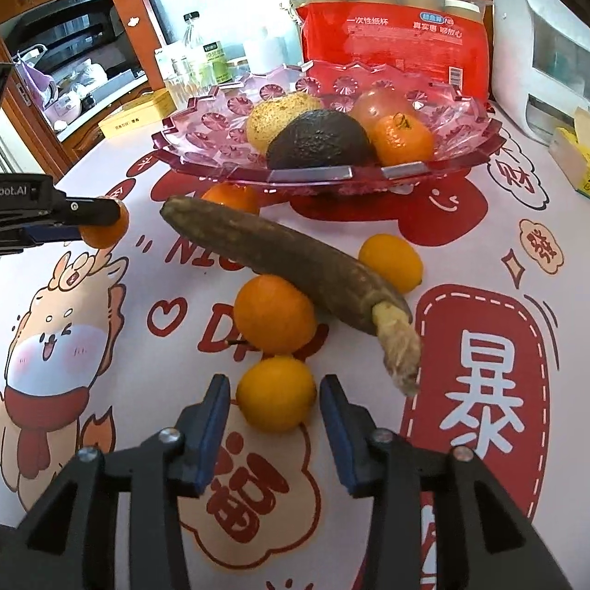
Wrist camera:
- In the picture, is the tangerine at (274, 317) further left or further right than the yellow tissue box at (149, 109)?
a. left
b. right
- b.
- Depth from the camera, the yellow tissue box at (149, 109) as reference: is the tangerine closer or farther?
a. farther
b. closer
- b.
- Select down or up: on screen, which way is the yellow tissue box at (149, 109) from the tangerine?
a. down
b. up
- b.
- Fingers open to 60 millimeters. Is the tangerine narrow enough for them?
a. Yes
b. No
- a.
